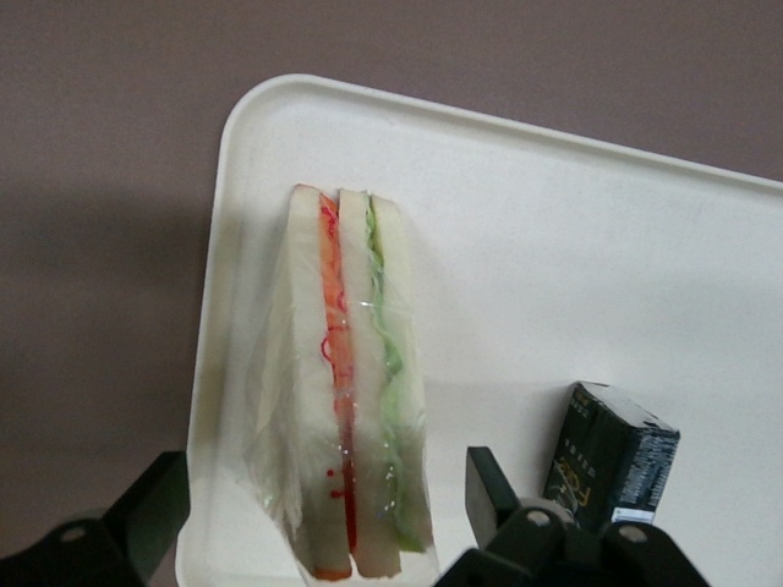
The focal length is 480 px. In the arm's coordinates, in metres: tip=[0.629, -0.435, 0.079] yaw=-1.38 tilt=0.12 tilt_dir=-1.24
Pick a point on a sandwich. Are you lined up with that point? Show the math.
Sandwich: pixel (349, 405)
Going straight down, the gripper lands at: (359, 451)
Offset right in the picture: about -0.003 m
Offset up in the picture: about 0.023 m
Picture right, in the arm's axes = (cos(yaw), sin(yaw)) = (cos(-1.38), sin(-1.38)) = (0.190, -0.982)
Picture up, in the arm's axes = (-sin(yaw), cos(yaw)) = (0.982, 0.190)
Move = offset right * picture right + offset up * picture up = -0.003 * (0.190, -0.982) + 0.023 * (0.982, 0.190) = (0.022, 0.007) m
Goal = tip + move = (0.629, -0.435) + (0.022, 0.007) = (0.651, -0.428) m
Length of the move = sqrt(0.022^2 + 0.007^2) = 0.023 m
Lined up (within 0.02 m)? 0.023 >= 0.02, so no
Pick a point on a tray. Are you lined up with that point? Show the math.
Tray: pixel (551, 234)
Going straight down, the gripper lands at: (359, 451)
Offset right in the picture: about 0.101 m
Offset up in the picture: about 0.072 m
Picture right, in the arm's axes = (cos(yaw), sin(yaw)) = (cos(-1.38), sin(-1.38)) = (0.190, -0.982)
Picture up, in the arm's axes = (-sin(yaw), cos(yaw)) = (0.982, 0.190)
Move = offset right * picture right + offset up * picture up = 0.101 * (0.190, -0.982) + 0.072 * (0.982, 0.190) = (0.090, -0.086) m
Goal = tip + move = (0.629, -0.435) + (0.090, -0.086) = (0.719, -0.521) m
Length of the move = sqrt(0.090^2 + (-0.086)^2) = 0.124 m
Lined up (within 0.02 m)? 0.124 >= 0.02, so no
